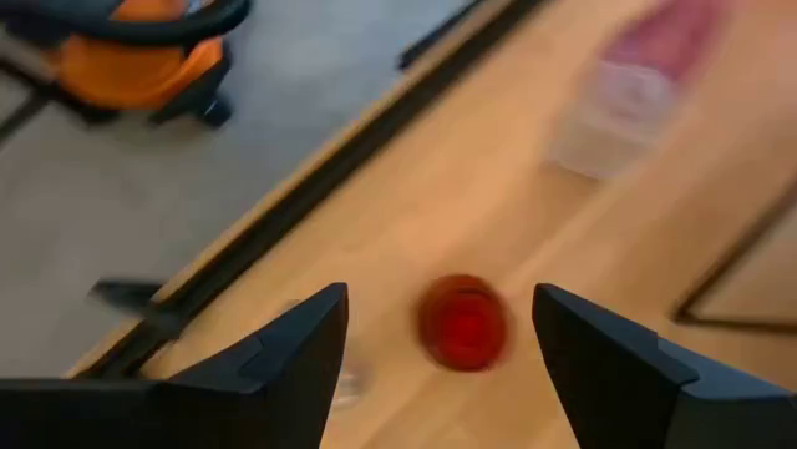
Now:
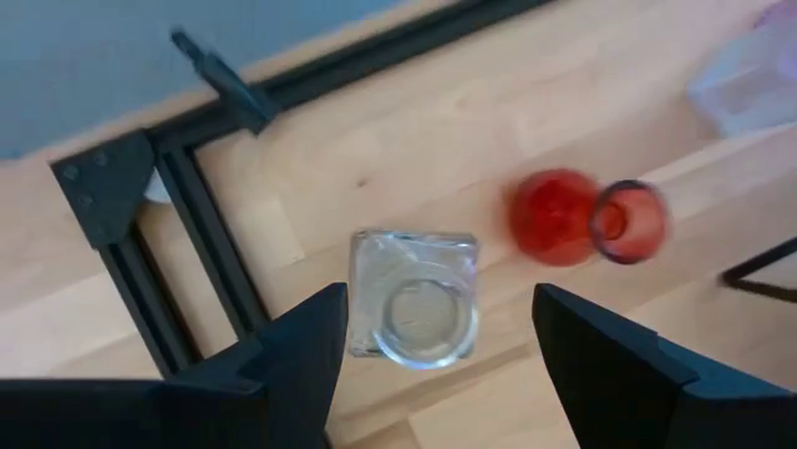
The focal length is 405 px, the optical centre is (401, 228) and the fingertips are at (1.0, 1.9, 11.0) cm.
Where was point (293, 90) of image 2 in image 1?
[200, 291]
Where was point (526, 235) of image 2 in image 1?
[438, 350]
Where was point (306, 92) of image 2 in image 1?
[212, 288]
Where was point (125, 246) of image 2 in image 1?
out of view
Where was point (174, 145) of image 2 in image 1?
[116, 371]
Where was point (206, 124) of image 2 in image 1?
[138, 344]
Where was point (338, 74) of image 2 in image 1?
[245, 254]
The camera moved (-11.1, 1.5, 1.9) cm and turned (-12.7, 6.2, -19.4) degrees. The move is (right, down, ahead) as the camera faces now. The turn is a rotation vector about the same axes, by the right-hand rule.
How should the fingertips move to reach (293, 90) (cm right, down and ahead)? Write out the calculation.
Match in image 1: (200, 291)
Lens distortion: small
Without the rotation = (200, 291) rotated by (12.7, -6.2, 19.4) degrees = (146, 120)
Disparity in x = 146 − 293 = -147 px
Pixels from centre = 146 − 401 = -255 px
Depth = (focal length × move right − pixels from centre × move ahead) ÷ disparity = (405 × (-11.1) − (-255) × 1.9) ÷ (-147) = (-4495.5 − (-484.5)) ÷ (-147) = -4011 ÷ (-147) = 27.3 cm
Right of the camera ≈ -7.4 cm
Down from the camera ≈ -9.4 cm
From the fingertips = (right, down, depth) − fingertips = (-7.4, -9.4, 27.3) − (1.0, 1.9, 11.0) = (-8.4, -11.3, 16.3) cm
Is that point where the fingertips would close? no
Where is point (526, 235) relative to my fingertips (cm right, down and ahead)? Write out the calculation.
Match in image 1: (438, 350)
Lens distortion: small
Without the rotation = (438, 350) rotated by (12.7, -6.2, 19.4) degrees = (368, 256)
Disparity in x = 368 − 526 = -158 px
Pixels from centre = 368 − 401 = -33 px
Depth = (focal length × move right − pixels from centre × move ahead) ÷ disparity = (405 × (-11.1) − (-33) × 1.9) ÷ (-158) = (-4495.5 − (-62.7)) ÷ (-158) = -4432.8 ÷ (-158) = 28.1 cm
Right of the camera = (x − centre x) × depth ÷ focal length = (526 − 401) × 28.1 ÷ 405 = 8.7 cm
Down from the camera = (y − centre y) × depth ÷ focal length = (235 − 228) × 28.1 ÷ 405 = 0.5 cm
From the fingertips = (right, down, depth) − fingertips = (8.7, 0.5, 28.1) − (1.0, 1.9, 11.0) = (7.7, -1.4, 17.1) cm
Is that point where the fingertips would close? no
